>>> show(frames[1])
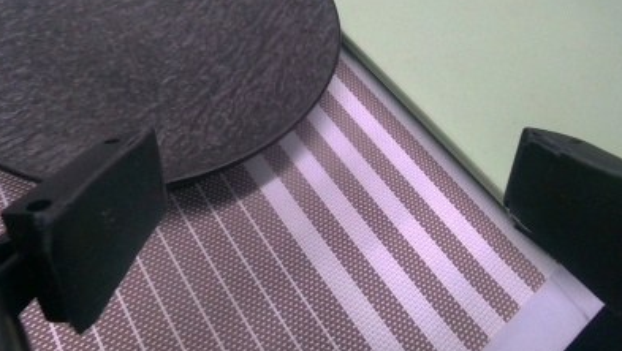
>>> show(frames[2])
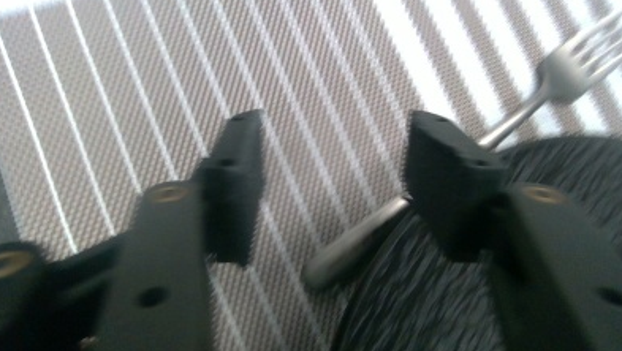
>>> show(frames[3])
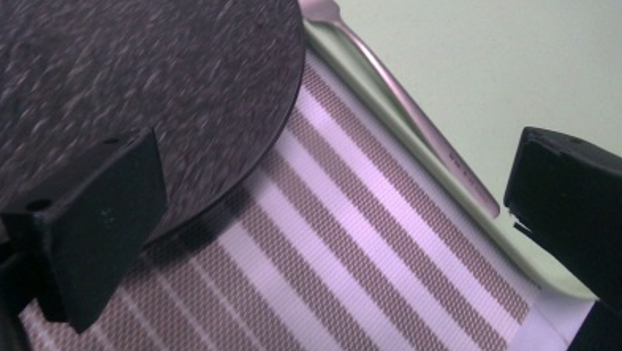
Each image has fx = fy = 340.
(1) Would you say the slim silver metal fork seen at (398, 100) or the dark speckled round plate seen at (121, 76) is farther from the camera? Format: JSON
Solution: {"result": "slim silver metal fork"}
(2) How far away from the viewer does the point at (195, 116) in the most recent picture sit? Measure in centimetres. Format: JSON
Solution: {"result_cm": 13.6}
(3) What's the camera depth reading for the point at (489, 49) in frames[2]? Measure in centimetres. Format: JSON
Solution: {"result_cm": 14.7}
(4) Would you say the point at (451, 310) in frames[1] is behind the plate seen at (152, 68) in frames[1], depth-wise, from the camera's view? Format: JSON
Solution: {"result": false}
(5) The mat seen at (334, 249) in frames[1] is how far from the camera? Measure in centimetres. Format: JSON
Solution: {"result_cm": 16.2}
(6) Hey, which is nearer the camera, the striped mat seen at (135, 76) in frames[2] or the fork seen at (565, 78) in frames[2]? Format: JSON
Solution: {"result": "striped mat"}
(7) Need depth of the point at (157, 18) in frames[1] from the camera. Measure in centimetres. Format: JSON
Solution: {"result_cm": 20.1}
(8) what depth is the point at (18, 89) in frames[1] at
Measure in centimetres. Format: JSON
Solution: {"result_cm": 16.7}
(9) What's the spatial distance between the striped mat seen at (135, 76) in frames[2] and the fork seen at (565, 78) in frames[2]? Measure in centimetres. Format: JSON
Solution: {"result_cm": 17.9}
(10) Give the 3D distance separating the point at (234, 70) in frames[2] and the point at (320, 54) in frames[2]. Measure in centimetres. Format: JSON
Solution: {"result_cm": 3.4}
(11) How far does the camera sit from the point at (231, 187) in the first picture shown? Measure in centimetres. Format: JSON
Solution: {"result_cm": 17.1}
